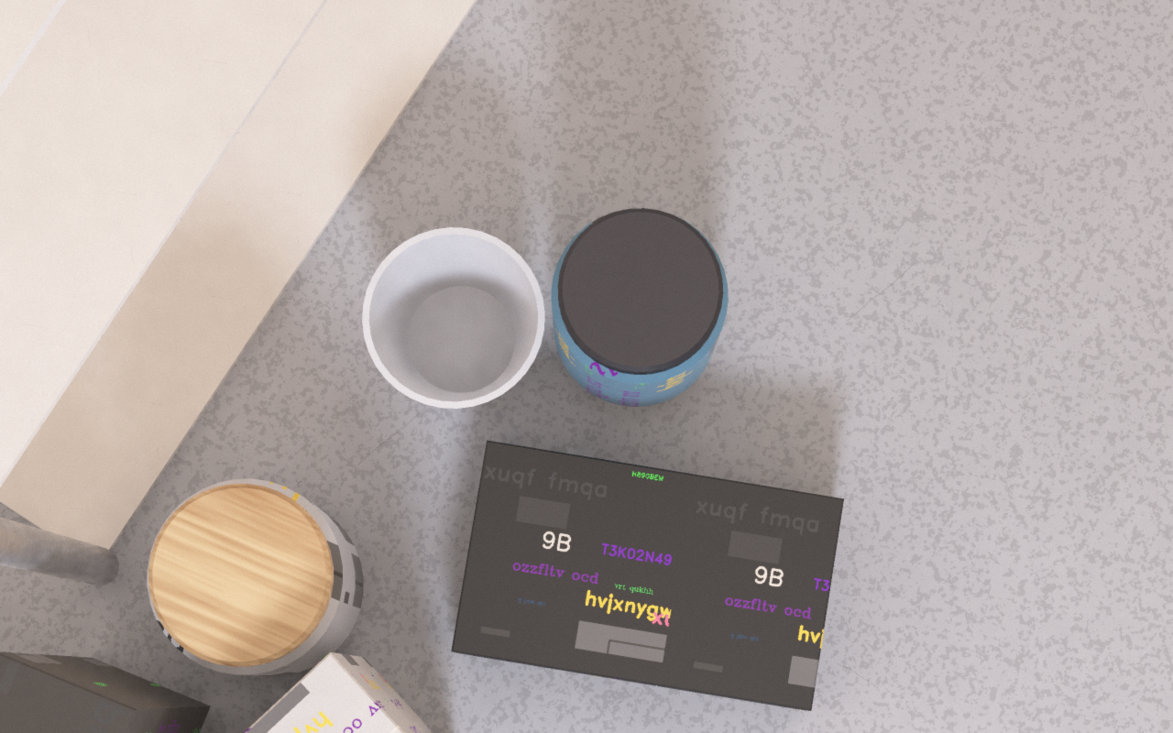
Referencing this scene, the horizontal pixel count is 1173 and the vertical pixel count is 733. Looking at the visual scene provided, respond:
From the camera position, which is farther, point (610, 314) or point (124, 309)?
point (124, 309)

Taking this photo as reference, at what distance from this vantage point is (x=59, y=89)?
41.21 inches

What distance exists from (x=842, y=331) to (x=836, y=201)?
6.2 centimetres

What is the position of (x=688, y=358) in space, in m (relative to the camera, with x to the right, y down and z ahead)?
(0.044, -0.003, 1.208)

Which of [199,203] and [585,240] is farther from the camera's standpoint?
[199,203]

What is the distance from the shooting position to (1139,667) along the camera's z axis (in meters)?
1.31

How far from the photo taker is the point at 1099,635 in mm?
1309

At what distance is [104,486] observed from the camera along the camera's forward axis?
1311 millimetres

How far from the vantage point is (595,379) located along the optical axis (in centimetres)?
124.8

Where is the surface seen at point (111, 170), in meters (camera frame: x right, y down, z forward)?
(-0.176, -0.072, 1.043)

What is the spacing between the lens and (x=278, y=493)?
1180 mm

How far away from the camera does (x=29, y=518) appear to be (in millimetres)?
1310

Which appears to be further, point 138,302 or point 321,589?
point 138,302

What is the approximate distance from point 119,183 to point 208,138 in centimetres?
3.7

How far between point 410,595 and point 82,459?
16.5 cm

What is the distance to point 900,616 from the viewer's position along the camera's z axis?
1.31 m

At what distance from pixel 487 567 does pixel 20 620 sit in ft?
0.74

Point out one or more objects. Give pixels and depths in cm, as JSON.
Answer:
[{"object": "box", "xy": [648, 575], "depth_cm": 125.6}, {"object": "jar", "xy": [638, 306], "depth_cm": 119.9}]
